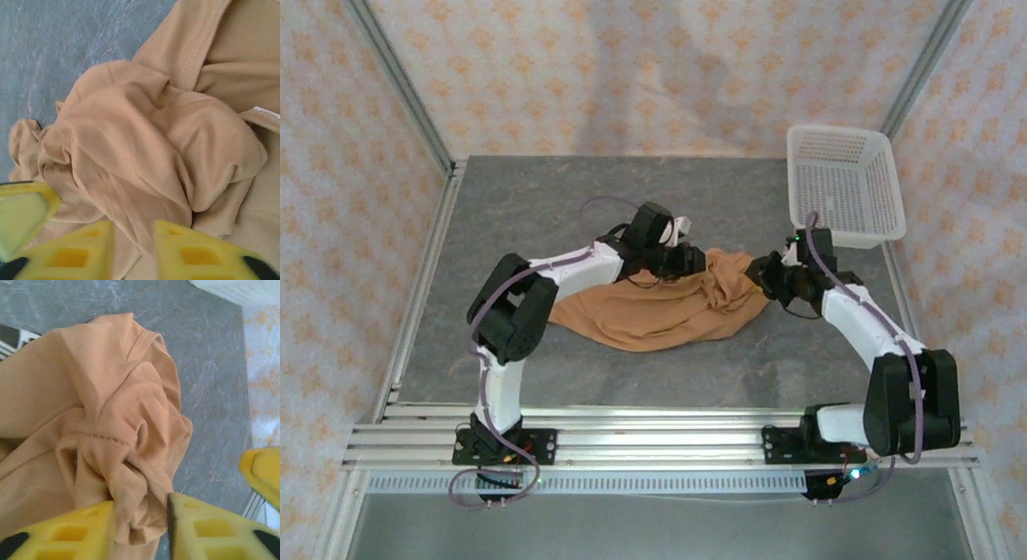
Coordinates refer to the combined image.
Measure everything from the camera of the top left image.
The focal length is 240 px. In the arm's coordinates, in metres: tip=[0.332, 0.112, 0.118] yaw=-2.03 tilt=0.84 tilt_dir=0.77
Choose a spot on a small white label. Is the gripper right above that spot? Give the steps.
Small white label: pixel (275, 117)
Where the gripper would land: (217, 186)
Offset right in the image ≈ 0.021 m
Offset up in the image ≈ 0.041 m
Image right, in the arm's axes = (cos(yaw), sin(yaw)) = (cos(-2.03), sin(-2.03)) = (-0.443, -0.896)
Image up, in the arm's axes = (-sin(yaw), cos(yaw)) = (0.896, -0.443)
Move = offset right * image right + offset up * image up = 0.021 * (-0.443, -0.896) + 0.041 * (0.896, -0.443) = (0.027, -0.037) m
Goal = tip + move = (0.332, 0.112) + (0.027, -0.037) = (0.359, 0.075) m
Length of the move = sqrt(0.027^2 + (-0.037)^2) = 0.046 m
Lined up (within 0.02 m)? 0.046 >= 0.02, so no
